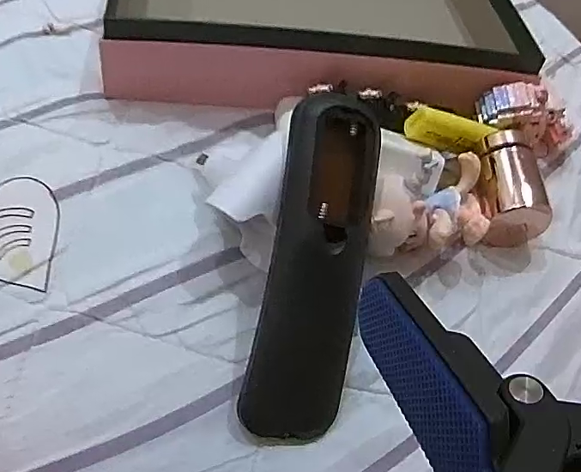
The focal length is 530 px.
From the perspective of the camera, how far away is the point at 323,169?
22.8cm

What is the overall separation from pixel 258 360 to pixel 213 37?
0.552ft

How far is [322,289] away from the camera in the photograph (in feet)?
0.72

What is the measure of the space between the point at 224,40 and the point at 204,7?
10.2cm

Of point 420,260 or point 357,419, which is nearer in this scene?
point 357,419

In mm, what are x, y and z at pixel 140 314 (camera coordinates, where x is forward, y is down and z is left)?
(233, 37, 66)

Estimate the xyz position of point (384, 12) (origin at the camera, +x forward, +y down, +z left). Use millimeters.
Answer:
(390, -169, -82)

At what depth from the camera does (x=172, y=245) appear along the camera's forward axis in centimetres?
25.5

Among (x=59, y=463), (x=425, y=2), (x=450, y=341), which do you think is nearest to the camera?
(x=450, y=341)

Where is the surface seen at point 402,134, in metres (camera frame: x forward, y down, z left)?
(0.305, -0.056, -0.068)

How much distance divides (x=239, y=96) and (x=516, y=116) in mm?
174

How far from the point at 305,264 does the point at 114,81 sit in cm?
16.1

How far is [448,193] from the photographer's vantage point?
0.27 m

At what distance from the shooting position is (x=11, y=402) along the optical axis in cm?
19.9

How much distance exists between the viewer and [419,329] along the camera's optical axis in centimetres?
10.2

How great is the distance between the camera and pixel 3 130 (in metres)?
0.26

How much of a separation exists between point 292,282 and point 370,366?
2.53 inches

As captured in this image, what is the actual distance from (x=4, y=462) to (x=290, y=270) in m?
0.14

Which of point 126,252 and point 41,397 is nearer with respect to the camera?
point 41,397

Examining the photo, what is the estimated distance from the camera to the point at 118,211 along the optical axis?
0.26 m

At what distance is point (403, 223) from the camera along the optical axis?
0.25 m

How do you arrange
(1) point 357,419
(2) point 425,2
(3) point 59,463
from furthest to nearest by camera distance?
(2) point 425,2 → (1) point 357,419 → (3) point 59,463

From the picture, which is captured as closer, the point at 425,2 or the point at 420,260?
the point at 420,260
